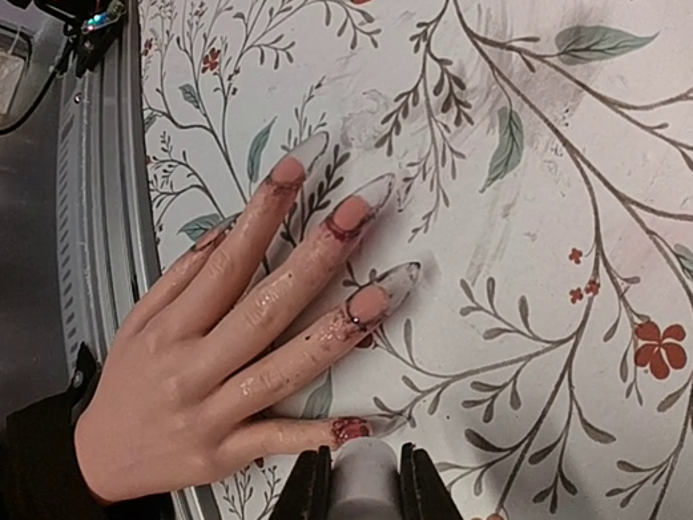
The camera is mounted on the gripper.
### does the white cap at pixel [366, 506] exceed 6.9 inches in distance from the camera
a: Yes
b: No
b: No

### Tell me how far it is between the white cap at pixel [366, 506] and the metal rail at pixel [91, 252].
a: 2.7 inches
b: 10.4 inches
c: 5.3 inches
b: 10.4 inches

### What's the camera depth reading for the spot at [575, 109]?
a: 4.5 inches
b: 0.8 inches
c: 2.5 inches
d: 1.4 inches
a: 4.5 inches

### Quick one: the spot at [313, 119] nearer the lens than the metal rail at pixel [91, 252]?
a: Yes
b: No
a: Yes

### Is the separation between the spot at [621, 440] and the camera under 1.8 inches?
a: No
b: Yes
a: No

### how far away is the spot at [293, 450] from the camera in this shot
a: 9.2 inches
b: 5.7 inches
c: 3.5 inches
b: 5.7 inches

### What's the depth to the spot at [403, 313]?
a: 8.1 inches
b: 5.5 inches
b: 5.5 inches

